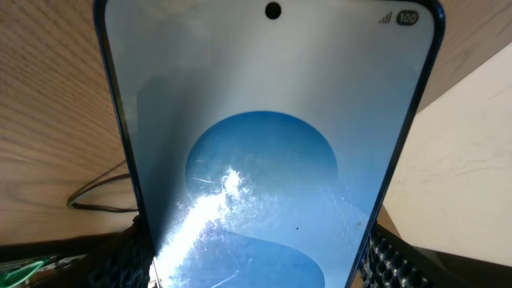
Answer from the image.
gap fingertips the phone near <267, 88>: 0.056m
